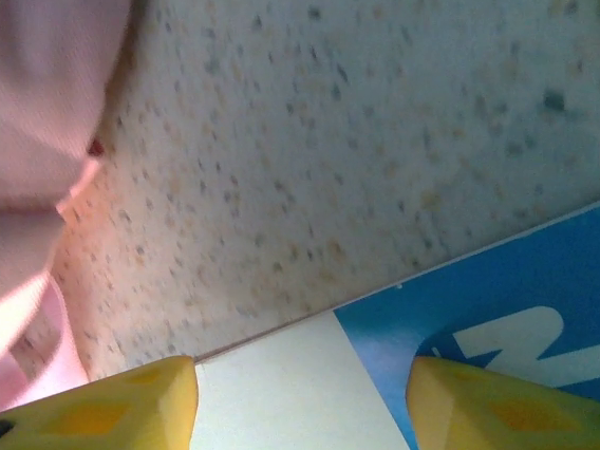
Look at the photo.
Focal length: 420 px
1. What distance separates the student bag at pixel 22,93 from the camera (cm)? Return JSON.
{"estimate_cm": 8}
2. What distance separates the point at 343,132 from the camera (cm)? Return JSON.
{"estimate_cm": 9}
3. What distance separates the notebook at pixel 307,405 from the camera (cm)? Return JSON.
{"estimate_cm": 11}
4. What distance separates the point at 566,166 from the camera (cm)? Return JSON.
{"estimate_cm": 7}
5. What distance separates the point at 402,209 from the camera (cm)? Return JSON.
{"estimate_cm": 9}
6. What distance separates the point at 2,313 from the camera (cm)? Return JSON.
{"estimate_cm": 10}
